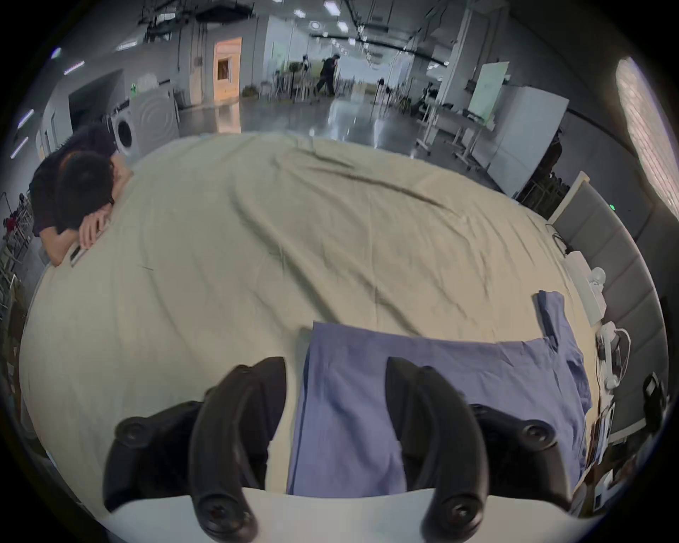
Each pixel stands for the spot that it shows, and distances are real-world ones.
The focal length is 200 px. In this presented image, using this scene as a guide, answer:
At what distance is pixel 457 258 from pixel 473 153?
4275mm

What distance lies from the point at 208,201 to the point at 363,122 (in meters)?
3.741

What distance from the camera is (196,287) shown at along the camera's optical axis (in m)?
0.195

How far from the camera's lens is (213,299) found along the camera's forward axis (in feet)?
0.629

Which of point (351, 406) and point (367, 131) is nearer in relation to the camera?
point (351, 406)

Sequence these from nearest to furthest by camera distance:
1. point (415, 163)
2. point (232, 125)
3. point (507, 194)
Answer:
point (415, 163) < point (507, 194) < point (232, 125)

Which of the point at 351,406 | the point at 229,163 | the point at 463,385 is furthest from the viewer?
the point at 229,163

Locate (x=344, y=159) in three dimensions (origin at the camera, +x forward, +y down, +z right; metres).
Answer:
(0.463, -0.290, 0.013)

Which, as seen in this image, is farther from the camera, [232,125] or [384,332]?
[232,125]

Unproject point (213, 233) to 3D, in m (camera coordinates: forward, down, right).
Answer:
(0.248, -0.055, -0.179)

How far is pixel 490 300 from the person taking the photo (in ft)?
0.848

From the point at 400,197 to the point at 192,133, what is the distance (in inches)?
137.52

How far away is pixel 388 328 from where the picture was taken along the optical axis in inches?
8.15

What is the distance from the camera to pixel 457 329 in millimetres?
219

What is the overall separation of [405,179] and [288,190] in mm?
290

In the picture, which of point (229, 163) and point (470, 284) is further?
point (229, 163)

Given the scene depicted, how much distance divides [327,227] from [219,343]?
0.207 metres

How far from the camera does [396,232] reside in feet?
1.013

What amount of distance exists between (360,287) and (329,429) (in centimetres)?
15.4

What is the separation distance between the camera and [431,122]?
216.5cm

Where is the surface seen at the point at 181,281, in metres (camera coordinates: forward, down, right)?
(0.195, 0.012, -0.191)

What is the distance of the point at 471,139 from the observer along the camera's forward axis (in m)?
2.360

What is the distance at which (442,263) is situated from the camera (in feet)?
0.937
